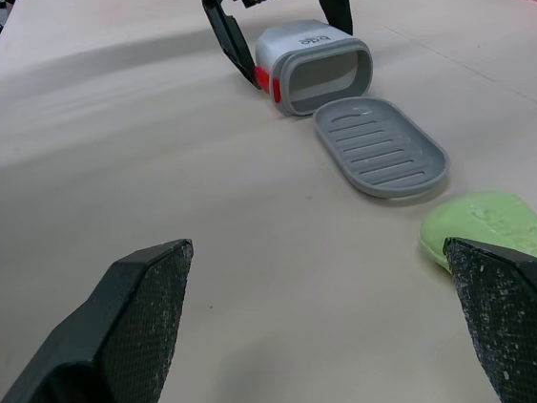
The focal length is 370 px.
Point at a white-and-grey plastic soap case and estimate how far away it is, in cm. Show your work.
Pixel: (313, 65)
Endpoints: (256, 79), (368, 52)
Size in the image = √((368 − 256)² + (79 − 52)²) = 115 px
Actual size ≈ 8.0 cm
Distance = focal length × actual size ÷ size in the image = 370 × 8.0 ÷ 115 = 25.7 cm
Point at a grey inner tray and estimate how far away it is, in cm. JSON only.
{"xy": [382, 152], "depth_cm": 21.4}
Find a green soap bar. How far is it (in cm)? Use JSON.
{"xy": [490, 218], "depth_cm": 14.5}
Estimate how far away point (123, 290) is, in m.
0.07
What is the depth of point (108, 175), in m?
0.22
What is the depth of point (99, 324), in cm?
6.1
